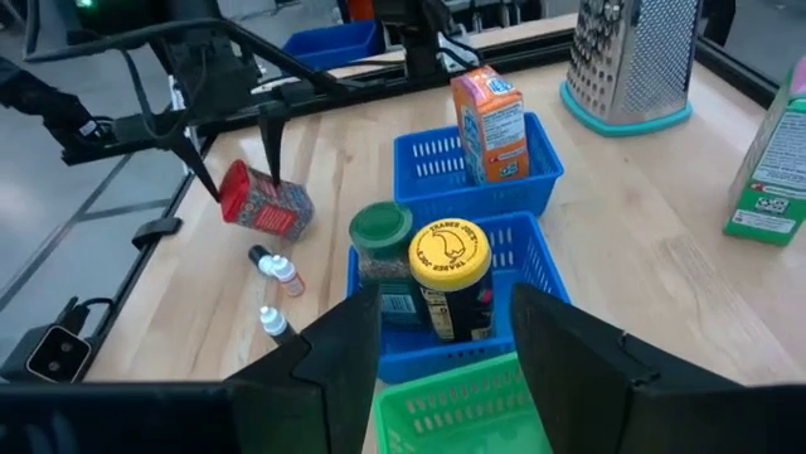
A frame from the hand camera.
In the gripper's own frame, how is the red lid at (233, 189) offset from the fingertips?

The fingertips will meet the red lid at (233, 189) after a gripper-frame move of 18.3 cm left, 4.7 cm down and 29.6 cm forward.

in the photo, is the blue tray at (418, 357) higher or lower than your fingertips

The blue tray at (418, 357) is lower in the photo.

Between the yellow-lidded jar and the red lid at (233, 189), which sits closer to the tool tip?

Comparing the yellow-lidded jar with the red lid at (233, 189), the fingertips are nearer to the yellow-lidded jar.

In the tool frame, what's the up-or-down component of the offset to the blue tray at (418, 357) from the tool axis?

The vertical component of the blue tray at (418, 357)'s offset from the gripper axis, in the wrist image, is 10.9 cm down.

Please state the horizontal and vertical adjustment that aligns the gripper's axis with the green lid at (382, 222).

The alignment correction needed for the green lid at (382, 222) in the gripper frame is 2.7 cm left and 3.5 cm down.

